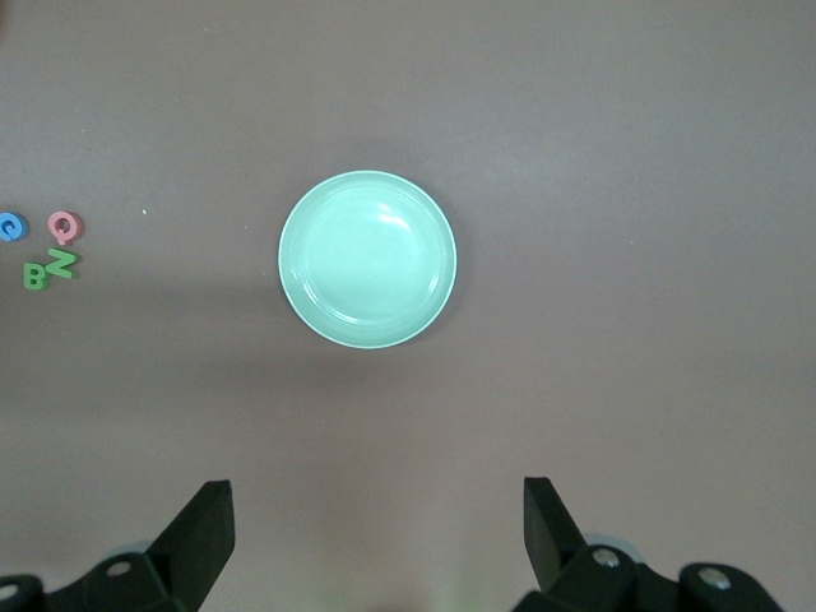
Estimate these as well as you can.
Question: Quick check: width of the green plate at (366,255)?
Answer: 19.6 cm

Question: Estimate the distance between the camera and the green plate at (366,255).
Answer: 56.7 cm

